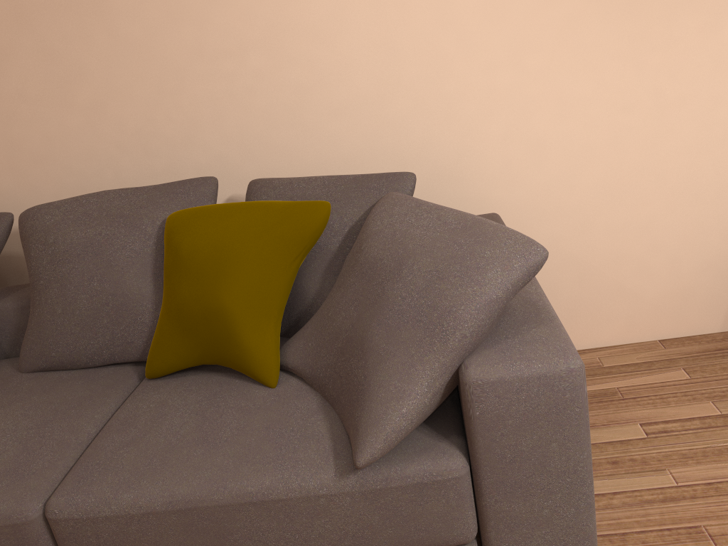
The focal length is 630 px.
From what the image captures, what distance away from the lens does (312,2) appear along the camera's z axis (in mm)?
2425

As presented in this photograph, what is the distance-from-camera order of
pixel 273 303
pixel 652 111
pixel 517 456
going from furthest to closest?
pixel 652 111, pixel 273 303, pixel 517 456

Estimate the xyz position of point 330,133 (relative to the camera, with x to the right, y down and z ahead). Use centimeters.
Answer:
(-14, -57, 259)

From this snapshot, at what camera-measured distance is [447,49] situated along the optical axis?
2455 mm

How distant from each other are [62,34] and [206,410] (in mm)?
1727

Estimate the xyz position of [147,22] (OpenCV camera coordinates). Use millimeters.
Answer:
(-854, -988, 2487)

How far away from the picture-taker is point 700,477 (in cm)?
197

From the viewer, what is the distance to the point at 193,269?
6.11ft

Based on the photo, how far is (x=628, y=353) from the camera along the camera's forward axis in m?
2.75

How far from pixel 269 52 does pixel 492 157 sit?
988 mm

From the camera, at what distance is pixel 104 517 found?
1.48m

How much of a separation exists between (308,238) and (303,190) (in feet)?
1.24

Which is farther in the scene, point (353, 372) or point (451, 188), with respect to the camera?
point (451, 188)

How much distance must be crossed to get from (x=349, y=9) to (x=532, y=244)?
1473mm

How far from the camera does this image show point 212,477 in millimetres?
1477

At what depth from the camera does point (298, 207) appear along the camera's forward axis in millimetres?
1838

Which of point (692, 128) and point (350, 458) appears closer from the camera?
point (350, 458)

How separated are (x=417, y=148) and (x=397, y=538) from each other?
161cm

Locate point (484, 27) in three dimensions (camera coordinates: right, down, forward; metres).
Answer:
(0.46, -0.94, 2.42)

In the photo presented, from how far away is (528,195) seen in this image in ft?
8.62

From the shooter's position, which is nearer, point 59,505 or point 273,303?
point 59,505

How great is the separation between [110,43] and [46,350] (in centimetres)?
124

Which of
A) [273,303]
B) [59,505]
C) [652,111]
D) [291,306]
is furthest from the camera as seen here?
[652,111]
